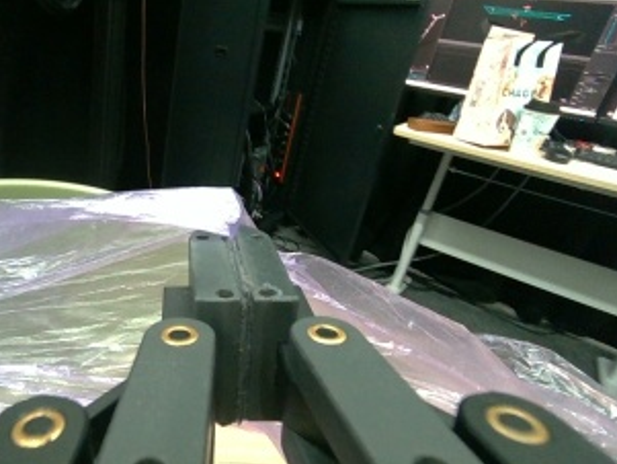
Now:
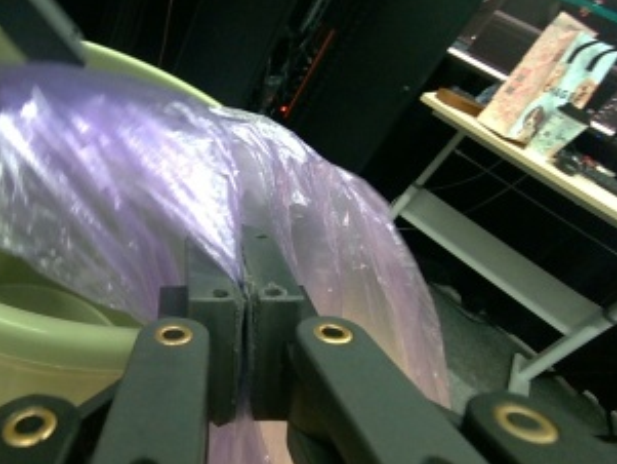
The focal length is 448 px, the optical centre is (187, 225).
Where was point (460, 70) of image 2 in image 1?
[426, 98]
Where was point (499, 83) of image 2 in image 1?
[462, 99]
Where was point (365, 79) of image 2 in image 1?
[342, 128]
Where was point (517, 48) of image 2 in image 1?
[468, 65]
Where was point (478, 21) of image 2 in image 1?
[426, 52]
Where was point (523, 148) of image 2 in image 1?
[508, 151]
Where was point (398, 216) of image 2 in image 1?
[418, 246]
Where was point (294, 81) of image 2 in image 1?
[279, 147]
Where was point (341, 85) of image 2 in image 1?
[322, 139]
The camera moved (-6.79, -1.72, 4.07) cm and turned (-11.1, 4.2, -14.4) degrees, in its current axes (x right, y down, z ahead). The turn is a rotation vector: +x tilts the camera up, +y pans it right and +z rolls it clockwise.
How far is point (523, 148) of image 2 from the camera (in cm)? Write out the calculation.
Match in image 1: (508, 151)
Lens distortion: small
Corrected for the turn = (508, 151) rotated by (11.1, -4.2, 14.4) degrees = (489, 144)
Parallax in x = 489 - 523 = -34 px
Pixels from centre = 489 - 187 = 302 px
Depth = (focal length × move right - pixels from centre × move ahead) / parallax = (448 × (-6.79) - 302 × 4.07) / (-34) = (-3041.92 - 1229.14) / (-34) = -4271.06 / (-34) = 125.6 cm
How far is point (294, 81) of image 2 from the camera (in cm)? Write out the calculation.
Match in image 1: (279, 147)
Lens distortion: small
Corrected for the turn = (279, 147) rotated by (11.1, -4.2, 14.4) degrees = (277, 79)
Parallax in x = 277 - 294 = -17 px
Pixels from centre = 277 - 187 = 90 px
Depth = (focal length × move right - pixels from centre × move ahead) / parallax = (448 × (-6.79) - 90 × 4.07) / (-17) = (-3041.92 - 366.3) / (-17) = -3408.22 / (-17) = 200.5 cm
